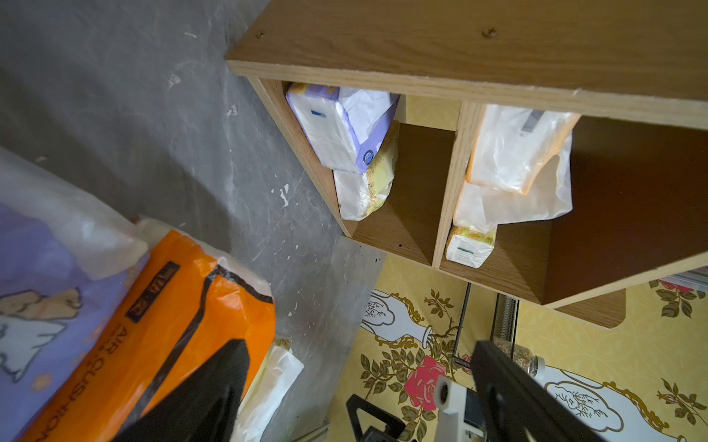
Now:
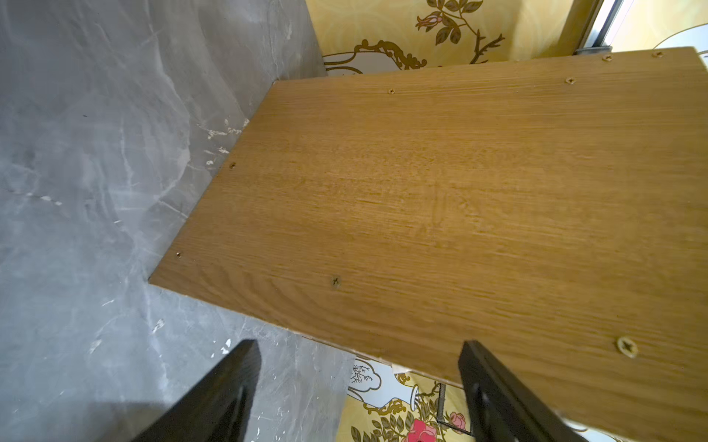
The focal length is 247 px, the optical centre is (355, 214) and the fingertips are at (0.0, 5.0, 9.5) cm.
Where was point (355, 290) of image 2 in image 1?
[522, 37]
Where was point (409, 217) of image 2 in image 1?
out of view
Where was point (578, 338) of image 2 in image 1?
out of view
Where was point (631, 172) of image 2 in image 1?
out of view
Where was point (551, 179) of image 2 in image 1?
out of view
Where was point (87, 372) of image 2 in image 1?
[165, 110]
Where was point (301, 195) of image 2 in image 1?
out of view
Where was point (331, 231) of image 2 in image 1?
out of view
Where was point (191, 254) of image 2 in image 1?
[277, 32]
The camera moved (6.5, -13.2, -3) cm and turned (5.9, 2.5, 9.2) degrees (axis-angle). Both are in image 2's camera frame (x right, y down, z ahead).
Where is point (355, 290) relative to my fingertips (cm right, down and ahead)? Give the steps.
In image 1: (522, 37)
Lens distortion: small
Corrected for the turn = (522, 37) rotated by (-5.9, -2.5, -9.2) degrees = (471, 56)
Disparity in y = 56 - 290 = -234 px
Pixels from centre = 56 - 214 = -158 px
Depth = (focal length * move down - pixels from centre * move ahead) / disparity = (247 * (-13.2) - (-158) * (-3)) / (-234) = (-3260.4 - 474) / (-234) = -3734.4 / (-234) = 16.0 cm
Right of the camera: about 0.0 cm
Down from the camera: about 4.6 cm
Offset = (right, down, depth) - fingertips = (0.0, 4.6, 16.0) - (0.0, 5.0, 9.5) = (0.0, -0.4, 6.5) cm
Between the fingers? no
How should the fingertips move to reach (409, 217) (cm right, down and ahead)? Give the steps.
In image 1: out of view, so can't triangulate
Depth by eye: about 18.3 cm
Right of the camera = (x - centre x) * depth / focal length = (409 - 355) * 18.3 / 247 = 4.0 cm
Down from the camera = (y - centre y) * depth / focal length = (217 - 214) * 18.3 / 247 = 0.2 cm
Offset = (right, down, depth) - fingertips = (4.0, 0.2, 18.3) - (0.0, 5.0, 9.5) = (4.0, -4.8, 8.8) cm
Between the fingers? no
